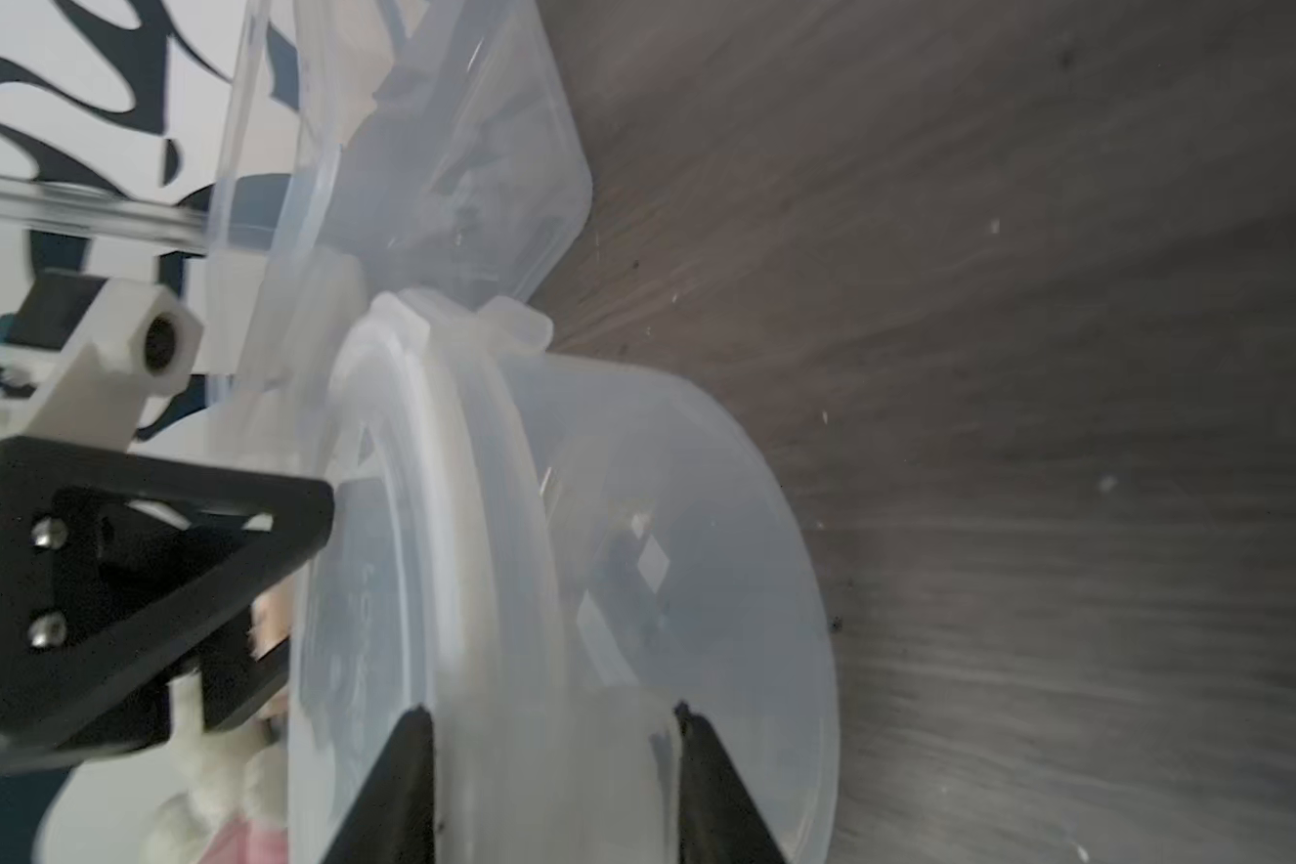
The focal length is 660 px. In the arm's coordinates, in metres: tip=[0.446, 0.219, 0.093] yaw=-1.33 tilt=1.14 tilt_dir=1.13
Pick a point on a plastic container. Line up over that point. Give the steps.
Plastic container: pixel (474, 567)
Where the gripper would land: (893, 675)
Error right in the image ≈ 0.001 m
Error up in the image ≈ 0.024 m
Image right, in the arm's axes = (cos(yaw), sin(yaw)) = (cos(-1.33), sin(-1.33)) = (0.238, -0.971)
Image up, in the arm's axes = (-sin(yaw), cos(yaw)) = (0.971, 0.238)
Move = error right · image right + error up · image up = 0.001 · (0.238, -0.971) + 0.024 · (0.971, 0.238) = (0.024, 0.005) m
Target = tip + move = (0.446, 0.219) + (0.024, 0.005) = (0.470, 0.224) m
Length of the move = √(0.024² + 0.005²) = 0.025 m
Lined up already (within 0.02 m)? 0.025 ≥ 0.02, so no
